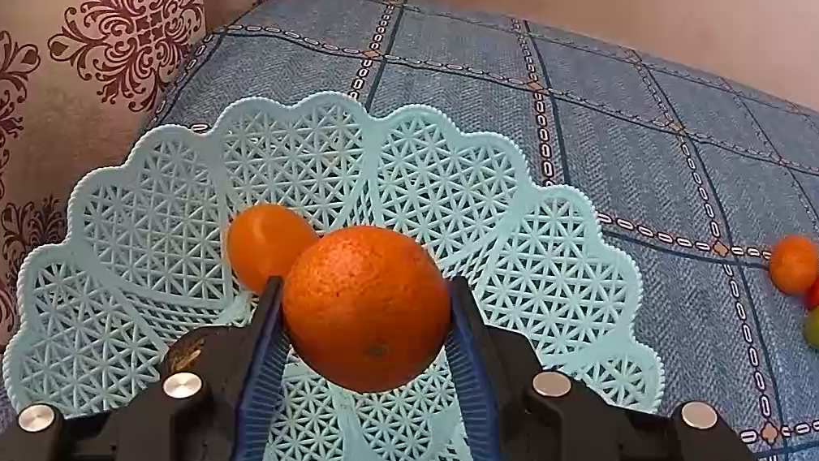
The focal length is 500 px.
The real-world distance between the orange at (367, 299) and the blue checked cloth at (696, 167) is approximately 33 cm.
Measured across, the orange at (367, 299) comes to 4 cm.
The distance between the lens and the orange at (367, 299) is 10 cm.
